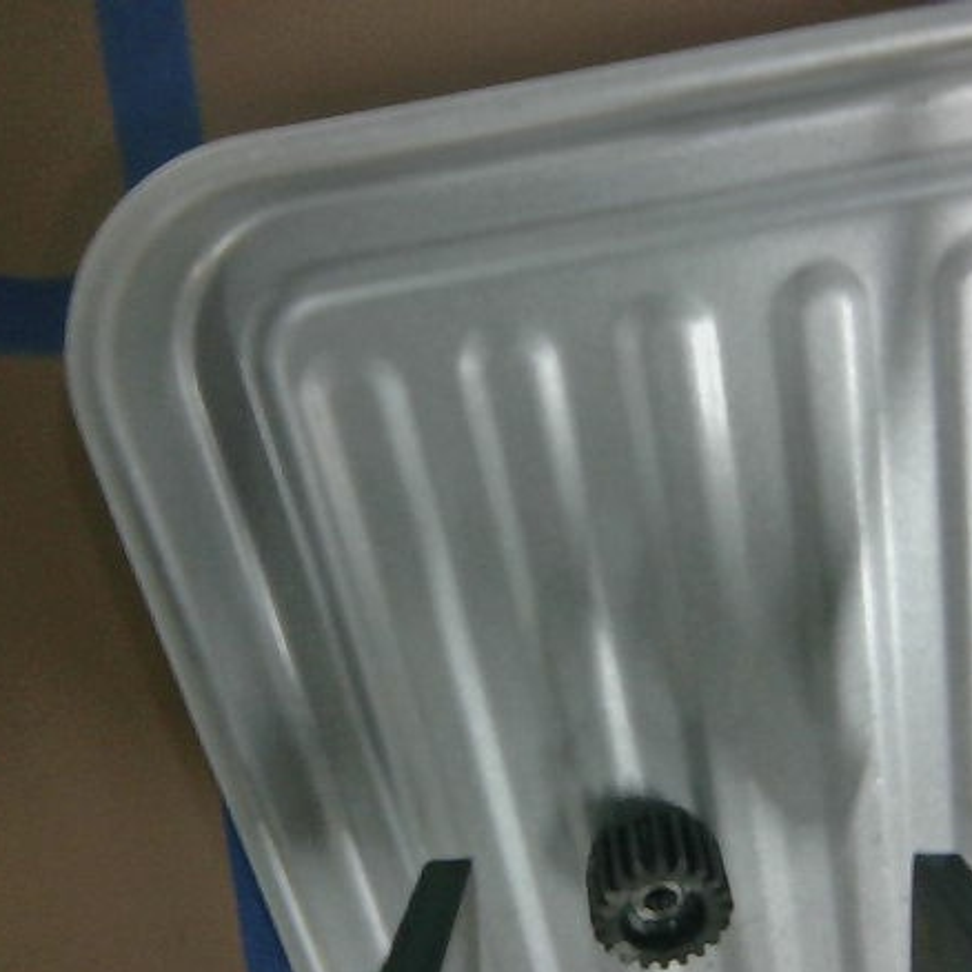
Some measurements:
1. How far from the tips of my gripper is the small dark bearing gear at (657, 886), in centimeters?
0.9
